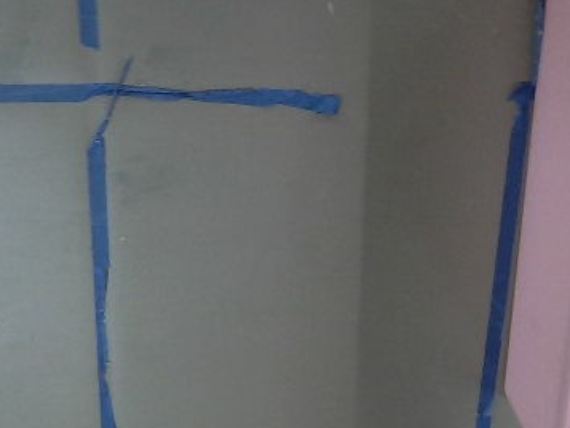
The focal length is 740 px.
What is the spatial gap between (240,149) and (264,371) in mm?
137

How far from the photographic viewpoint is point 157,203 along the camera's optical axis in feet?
1.364

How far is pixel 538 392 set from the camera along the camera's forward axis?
398 millimetres

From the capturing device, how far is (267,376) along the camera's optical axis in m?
0.450

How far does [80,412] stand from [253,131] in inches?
8.00

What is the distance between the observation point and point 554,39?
38.7cm

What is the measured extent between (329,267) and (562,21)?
178 mm

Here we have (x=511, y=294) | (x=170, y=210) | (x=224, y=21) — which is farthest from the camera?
(x=511, y=294)

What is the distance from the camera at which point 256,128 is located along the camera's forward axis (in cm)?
40.9

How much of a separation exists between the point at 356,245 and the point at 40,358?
200 mm

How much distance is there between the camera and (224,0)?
0.390 metres

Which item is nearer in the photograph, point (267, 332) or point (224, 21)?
point (224, 21)

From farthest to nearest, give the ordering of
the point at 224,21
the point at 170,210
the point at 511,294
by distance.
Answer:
the point at 511,294, the point at 170,210, the point at 224,21

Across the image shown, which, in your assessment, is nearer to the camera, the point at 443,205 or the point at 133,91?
the point at 133,91

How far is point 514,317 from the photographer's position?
1.448 feet

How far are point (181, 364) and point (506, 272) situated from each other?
201 mm

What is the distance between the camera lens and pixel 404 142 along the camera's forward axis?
1.369ft

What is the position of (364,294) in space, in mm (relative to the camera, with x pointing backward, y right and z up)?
(-440, 47, -48)

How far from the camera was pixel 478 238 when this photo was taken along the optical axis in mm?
436

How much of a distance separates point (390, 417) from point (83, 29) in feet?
0.959

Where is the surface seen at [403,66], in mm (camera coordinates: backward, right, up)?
(-406, 63, 79)

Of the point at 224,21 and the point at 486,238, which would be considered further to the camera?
the point at 486,238

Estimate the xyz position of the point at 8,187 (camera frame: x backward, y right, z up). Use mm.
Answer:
(-407, -154, 15)
